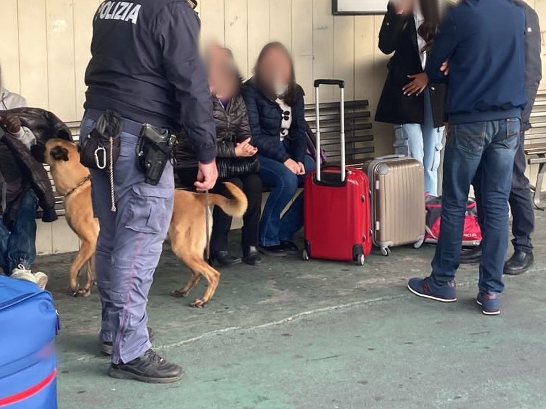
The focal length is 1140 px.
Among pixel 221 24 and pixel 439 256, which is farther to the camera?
pixel 221 24

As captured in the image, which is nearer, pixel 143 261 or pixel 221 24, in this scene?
pixel 143 261

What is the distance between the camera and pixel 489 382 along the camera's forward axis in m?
4.73

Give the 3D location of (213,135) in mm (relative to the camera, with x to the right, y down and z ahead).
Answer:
(-243, -286, 4710)

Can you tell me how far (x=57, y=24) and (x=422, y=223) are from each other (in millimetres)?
2573

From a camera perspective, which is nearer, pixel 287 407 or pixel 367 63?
pixel 287 407

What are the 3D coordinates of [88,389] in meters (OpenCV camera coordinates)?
(-0.75, 0.75, 4.65)

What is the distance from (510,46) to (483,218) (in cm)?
89

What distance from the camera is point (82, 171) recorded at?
5965mm

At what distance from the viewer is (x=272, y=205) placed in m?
7.10

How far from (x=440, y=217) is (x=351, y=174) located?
0.59m

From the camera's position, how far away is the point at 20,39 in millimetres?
6830

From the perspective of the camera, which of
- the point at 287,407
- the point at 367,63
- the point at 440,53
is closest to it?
the point at 287,407

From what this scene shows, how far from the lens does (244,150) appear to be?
6.69 meters

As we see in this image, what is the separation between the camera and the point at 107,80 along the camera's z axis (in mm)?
4693

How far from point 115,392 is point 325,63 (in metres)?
3.85

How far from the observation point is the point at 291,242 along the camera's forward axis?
722 centimetres

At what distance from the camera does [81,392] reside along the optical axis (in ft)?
15.1

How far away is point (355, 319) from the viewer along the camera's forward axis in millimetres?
5652

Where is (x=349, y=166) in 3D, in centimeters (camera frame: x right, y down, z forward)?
(52, -26, 774)

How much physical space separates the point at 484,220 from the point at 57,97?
280 centimetres

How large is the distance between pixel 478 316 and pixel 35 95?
303 centimetres

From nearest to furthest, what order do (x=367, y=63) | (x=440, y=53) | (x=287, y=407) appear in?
(x=287, y=407) → (x=440, y=53) → (x=367, y=63)
